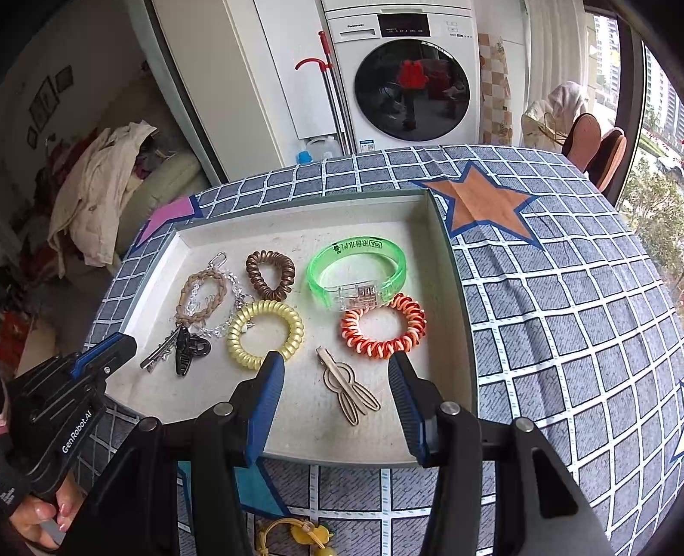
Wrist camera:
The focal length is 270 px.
How much distance separates the camera from the tray seen at (454, 273)?
Options: 165 millimetres | 306 millimetres | 88 millimetres | 48 millimetres
165 millimetres
is the silver clip seen at (159, 353) more distant from the lens than the spot at (171, 415)
Options: Yes | No
Yes
distance from camera to the wooden clip seen at (346, 387)?
Options: 715 millimetres | 155 millimetres | 333 millimetres
155 millimetres
Of the spot at (204, 134) and the spot at (230, 383), which sits deeper in the scene?
Options: the spot at (230, 383) | the spot at (204, 134)
the spot at (204, 134)
How far do you reckon the silver clip seen at (159, 353) is from the wooden clip seen at (346, 387)?
Options: 1264 millimetres | 334 millimetres | 650 millimetres | 172 millimetres
172 millimetres
What's the 3D distance the spot at (171, 415) to the spot at (225, 242)?
Options: 194 millimetres | 338 millimetres
194 millimetres
quick check: the spot at (225, 242) or the spot at (534, 409) closer to cam?
Options: the spot at (534, 409) | the spot at (225, 242)
the spot at (534, 409)
camera to the spot at (261, 242) distance pls
Options: 493 millimetres | 142 millimetres | 265 millimetres
265 millimetres
